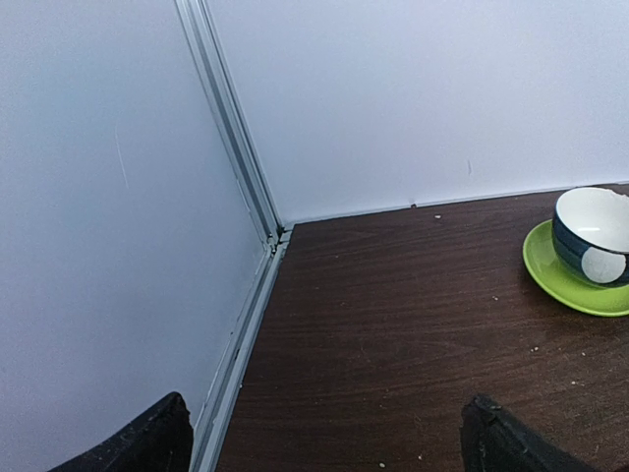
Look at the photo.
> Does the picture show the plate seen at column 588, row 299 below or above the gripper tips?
above
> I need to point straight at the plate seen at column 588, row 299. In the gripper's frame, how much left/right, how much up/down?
right: 9.4 in and down: 2.1 in
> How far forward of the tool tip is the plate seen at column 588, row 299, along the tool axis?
5.1 in
